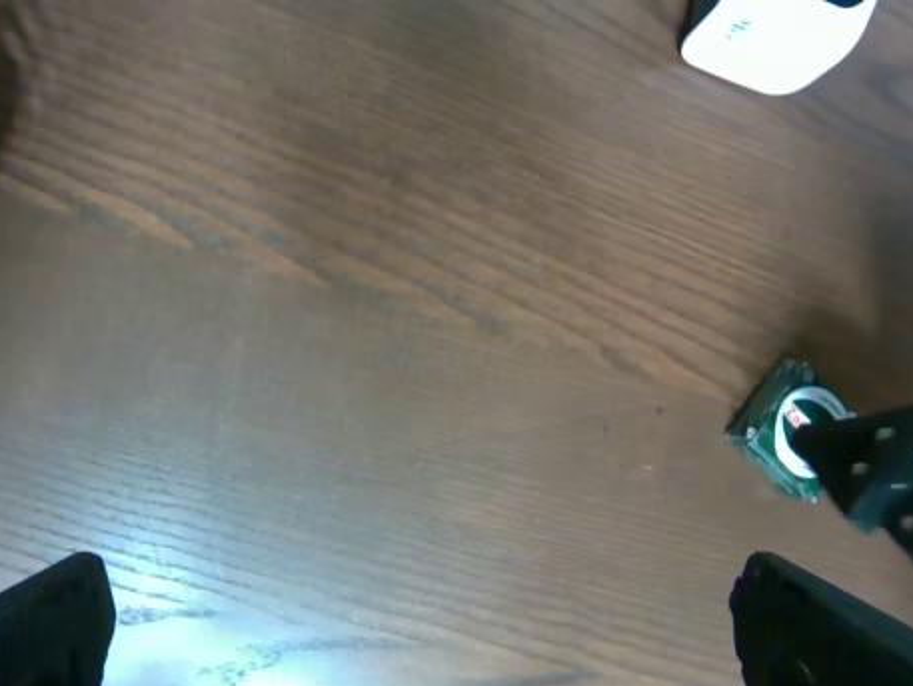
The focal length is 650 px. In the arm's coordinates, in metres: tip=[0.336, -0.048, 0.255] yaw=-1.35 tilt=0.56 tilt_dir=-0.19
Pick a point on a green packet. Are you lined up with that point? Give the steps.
Green packet: at (792, 401)
Spot straight below the gripper: (295, 449)
Error right in the picture ≈ 0.296 m
Error up in the picture ≈ 0.027 m
Picture right, in the arm's axes = (cos(yaw), sin(yaw)) = (cos(-1.35), sin(-1.35)) = (0.219, -0.976)
Picture up, in the arm's axes = (-sin(yaw), cos(yaw)) = (0.976, 0.219)
Move = error right × picture right + error up × picture up = 0.296 × (0.219, -0.976) + 0.027 × (0.976, 0.219) = (0.091, -0.283) m
Goal = tip + move = (0.336, -0.048) + (0.091, -0.283) = (0.427, -0.331) m
Length of the move = √(0.091² + (-0.283)²) = 0.297 m
Lined up (within 0.02 m)? 0.297 ≥ 0.02, so no
